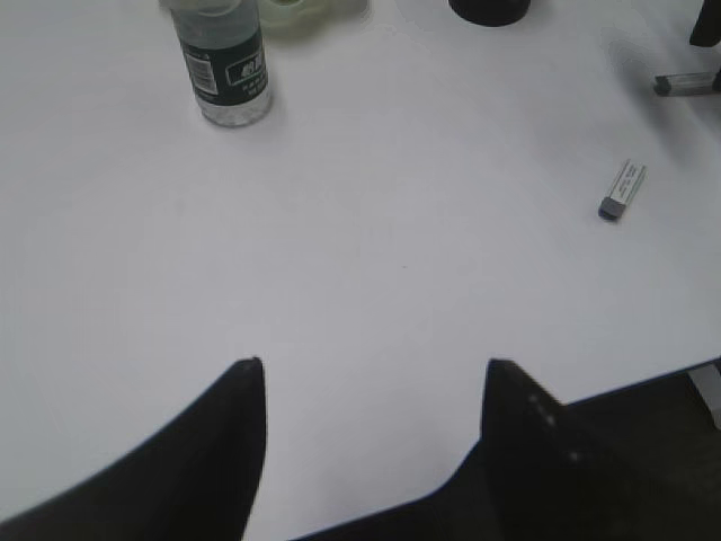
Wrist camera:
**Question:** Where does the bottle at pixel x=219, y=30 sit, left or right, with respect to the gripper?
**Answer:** left

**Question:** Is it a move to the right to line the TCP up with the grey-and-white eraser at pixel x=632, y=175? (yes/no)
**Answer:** yes

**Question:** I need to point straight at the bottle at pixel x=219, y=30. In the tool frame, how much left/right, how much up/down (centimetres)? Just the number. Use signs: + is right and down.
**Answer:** -9.7, -7.7

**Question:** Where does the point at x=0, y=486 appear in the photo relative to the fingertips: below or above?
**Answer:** below

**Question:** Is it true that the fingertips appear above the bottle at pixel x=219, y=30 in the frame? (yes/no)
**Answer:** no

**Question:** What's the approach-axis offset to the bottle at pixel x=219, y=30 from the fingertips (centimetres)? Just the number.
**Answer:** 29.2

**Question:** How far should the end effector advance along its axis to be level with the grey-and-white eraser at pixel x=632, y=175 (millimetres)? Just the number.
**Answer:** 307

